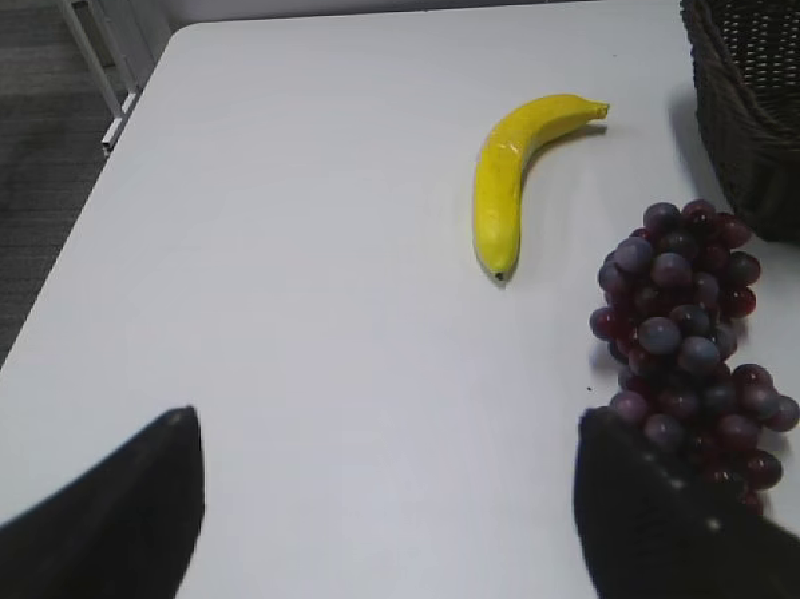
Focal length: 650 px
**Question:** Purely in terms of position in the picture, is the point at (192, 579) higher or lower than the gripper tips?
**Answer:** lower

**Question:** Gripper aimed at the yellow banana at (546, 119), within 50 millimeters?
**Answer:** nope

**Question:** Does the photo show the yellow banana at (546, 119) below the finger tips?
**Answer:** nope

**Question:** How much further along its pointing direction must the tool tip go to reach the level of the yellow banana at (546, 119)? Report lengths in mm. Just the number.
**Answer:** 383

